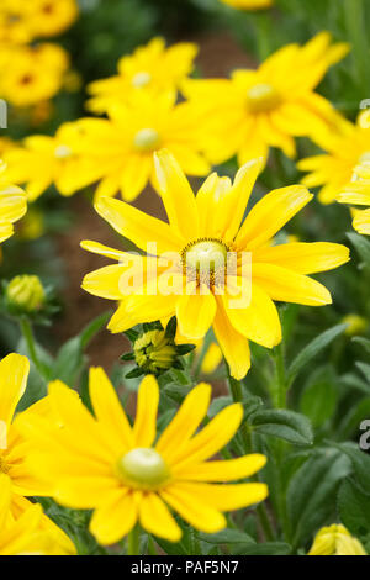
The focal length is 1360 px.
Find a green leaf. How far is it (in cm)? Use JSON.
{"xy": [315, 493], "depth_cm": 61.7}
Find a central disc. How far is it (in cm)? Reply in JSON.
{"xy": [143, 468], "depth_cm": 44.1}
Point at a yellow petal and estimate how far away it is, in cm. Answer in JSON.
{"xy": [304, 256], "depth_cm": 50.2}
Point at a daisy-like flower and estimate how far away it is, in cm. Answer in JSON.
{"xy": [210, 254], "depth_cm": 50.9}
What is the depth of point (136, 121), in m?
0.74
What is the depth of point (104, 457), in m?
0.45
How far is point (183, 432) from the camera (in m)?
0.46
